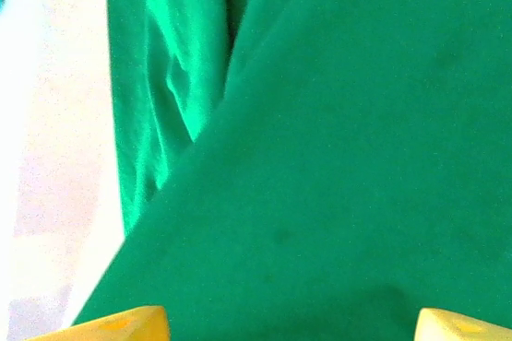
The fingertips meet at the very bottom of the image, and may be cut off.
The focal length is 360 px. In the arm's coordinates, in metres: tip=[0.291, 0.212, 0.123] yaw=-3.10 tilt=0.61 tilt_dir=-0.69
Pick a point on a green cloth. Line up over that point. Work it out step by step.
Green cloth: pixel (350, 146)
Going straight down, the gripper lands at: (382, 251)
Gap right in the image: about -0.017 m
Gap up in the image: about 0.051 m
Image right, in the arm's axes = (cos(yaw), sin(yaw)) = (cos(-3.10), sin(-3.10)) = (-0.999, -0.042)
Image up, in the arm's axes = (-sin(yaw), cos(yaw)) = (0.042, -0.999)
Move = gap right * image right + gap up * image up = -0.017 * (-0.999, -0.042) + 0.051 * (0.042, -0.999) = (0.019, -0.050) m
Target = tip + move = (0.291, 0.212) + (0.019, -0.050) = (0.310, 0.162) m
Distance to move = sqrt(0.019^2 + (-0.050)^2) = 0.053 m
Lined up to begin with (within 0.02 m)? 0.053 >= 0.02, so no
